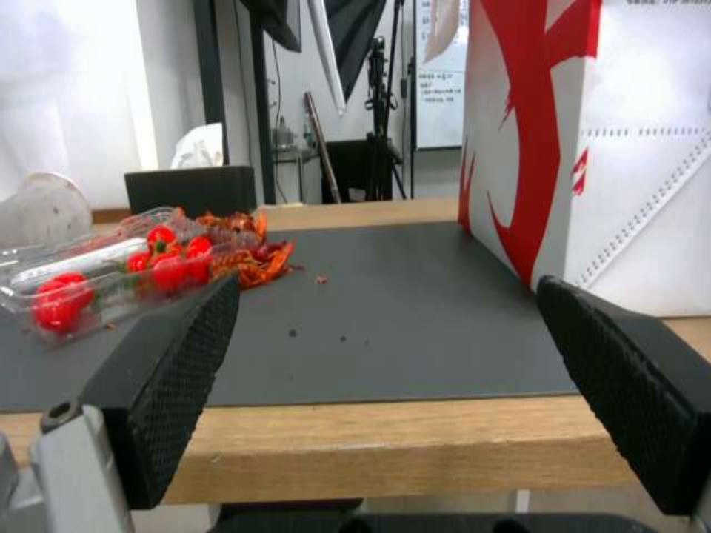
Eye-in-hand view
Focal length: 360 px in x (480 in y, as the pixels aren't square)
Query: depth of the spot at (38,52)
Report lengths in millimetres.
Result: ~757 millimetres
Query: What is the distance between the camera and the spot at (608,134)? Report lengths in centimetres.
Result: ~20.9 centimetres
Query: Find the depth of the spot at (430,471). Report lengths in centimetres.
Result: ~17.0 centimetres
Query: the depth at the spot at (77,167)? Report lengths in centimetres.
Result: ~76.7 centimetres
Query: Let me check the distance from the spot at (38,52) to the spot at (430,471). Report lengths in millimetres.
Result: ~1012 millimetres
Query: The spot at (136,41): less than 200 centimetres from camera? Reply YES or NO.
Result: YES
